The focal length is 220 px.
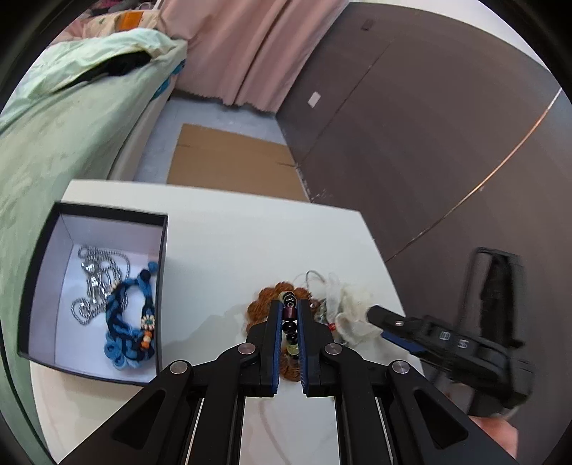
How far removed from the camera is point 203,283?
0.181 metres

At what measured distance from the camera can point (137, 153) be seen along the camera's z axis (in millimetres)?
535

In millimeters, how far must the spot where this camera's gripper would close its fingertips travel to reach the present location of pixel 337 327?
90

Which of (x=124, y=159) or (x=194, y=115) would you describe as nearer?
(x=124, y=159)

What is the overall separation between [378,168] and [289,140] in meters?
0.756

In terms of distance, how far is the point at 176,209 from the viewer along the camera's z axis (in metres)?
0.205

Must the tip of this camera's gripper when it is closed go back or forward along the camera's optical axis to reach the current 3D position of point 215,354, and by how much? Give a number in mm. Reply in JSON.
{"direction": "forward", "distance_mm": 23}

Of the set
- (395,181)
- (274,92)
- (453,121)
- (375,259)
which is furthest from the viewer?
(274,92)

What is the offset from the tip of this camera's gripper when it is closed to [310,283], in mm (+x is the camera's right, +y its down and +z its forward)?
(24, 2, 105)

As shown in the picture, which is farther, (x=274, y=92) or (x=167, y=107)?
(x=274, y=92)

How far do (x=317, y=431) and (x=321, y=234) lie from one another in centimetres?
23.0

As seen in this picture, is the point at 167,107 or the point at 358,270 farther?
the point at 167,107

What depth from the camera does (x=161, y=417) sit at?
0.039 meters

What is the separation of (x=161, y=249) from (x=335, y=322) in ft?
0.530

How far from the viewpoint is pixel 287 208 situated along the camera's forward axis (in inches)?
11.23

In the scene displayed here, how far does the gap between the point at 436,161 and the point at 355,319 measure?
0.591 m

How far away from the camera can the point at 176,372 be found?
0.057 metres

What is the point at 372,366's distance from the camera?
6.8 centimetres

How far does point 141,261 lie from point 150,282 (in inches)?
0.88

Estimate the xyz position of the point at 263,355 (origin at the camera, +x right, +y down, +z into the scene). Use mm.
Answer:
(-9, 39, 75)

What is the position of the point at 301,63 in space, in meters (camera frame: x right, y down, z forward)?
(0.090, -1.228, 1.071)

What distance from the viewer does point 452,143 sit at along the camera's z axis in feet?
1.497

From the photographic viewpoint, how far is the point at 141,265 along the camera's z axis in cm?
15.8

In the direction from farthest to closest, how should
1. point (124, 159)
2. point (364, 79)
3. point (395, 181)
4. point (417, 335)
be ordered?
point (364, 79), point (395, 181), point (124, 159), point (417, 335)

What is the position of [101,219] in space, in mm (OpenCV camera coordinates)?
(-135, -22, 116)

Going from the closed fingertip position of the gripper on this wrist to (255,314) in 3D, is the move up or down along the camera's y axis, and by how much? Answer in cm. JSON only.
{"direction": "down", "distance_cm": 1.9}
